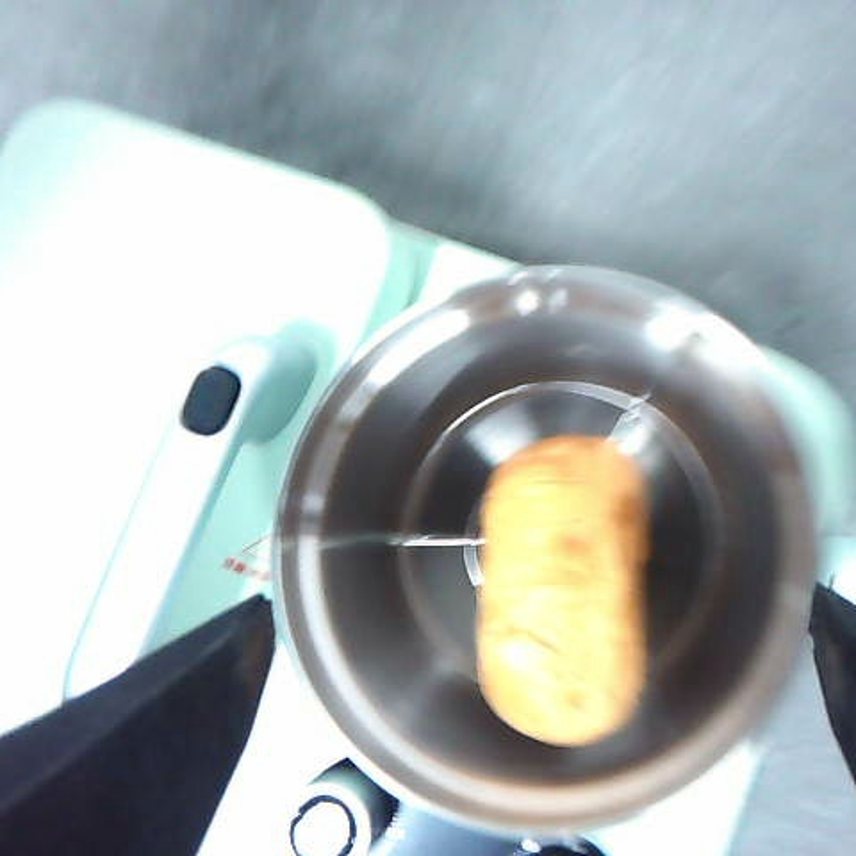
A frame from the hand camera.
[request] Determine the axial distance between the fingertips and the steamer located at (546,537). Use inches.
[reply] Something like 3.5 in.
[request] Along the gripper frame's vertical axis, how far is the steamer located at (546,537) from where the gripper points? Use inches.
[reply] Move the gripper 1.4 in down.
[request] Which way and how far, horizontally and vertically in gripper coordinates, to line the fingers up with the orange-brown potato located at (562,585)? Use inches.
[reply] You'd move 0.2 in right and 1.8 in down.
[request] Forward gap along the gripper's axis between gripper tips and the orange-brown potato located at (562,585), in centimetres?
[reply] Roughly 8.1 cm.
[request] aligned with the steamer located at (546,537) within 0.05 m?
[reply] Yes.
